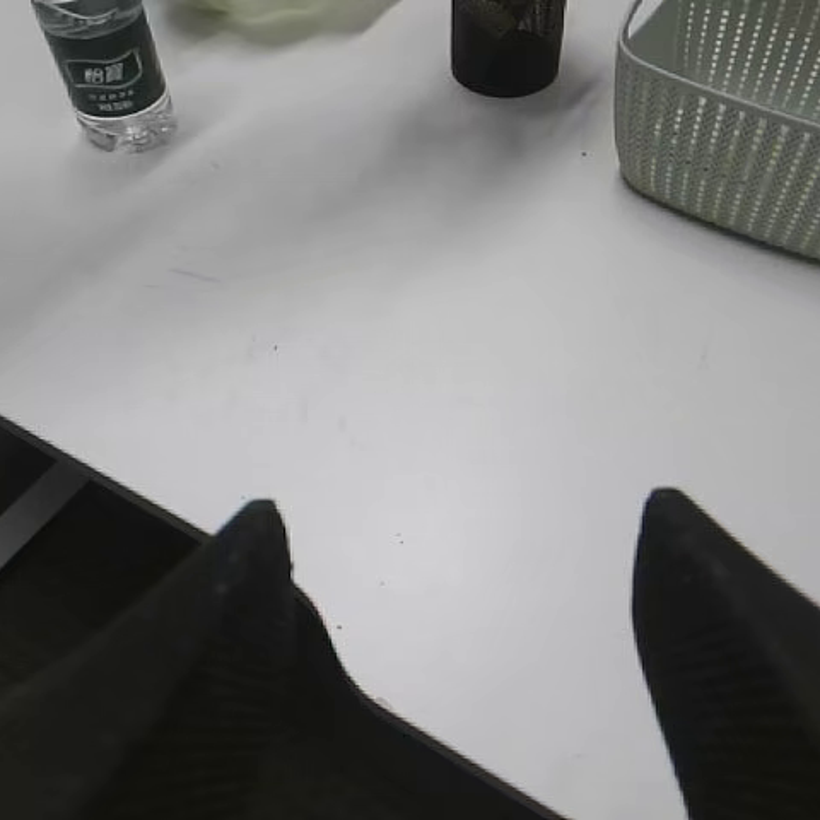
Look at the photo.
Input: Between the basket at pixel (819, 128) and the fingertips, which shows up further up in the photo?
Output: the basket at pixel (819, 128)
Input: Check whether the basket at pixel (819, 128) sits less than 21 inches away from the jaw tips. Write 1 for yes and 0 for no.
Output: 1
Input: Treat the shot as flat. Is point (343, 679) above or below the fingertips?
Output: below
